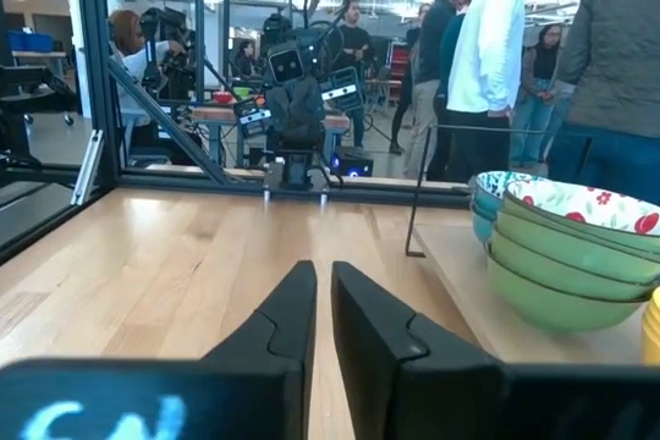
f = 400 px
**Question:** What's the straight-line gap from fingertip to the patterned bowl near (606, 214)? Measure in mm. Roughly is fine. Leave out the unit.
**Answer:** 356

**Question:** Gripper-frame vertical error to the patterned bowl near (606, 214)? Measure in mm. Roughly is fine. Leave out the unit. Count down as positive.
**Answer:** 61

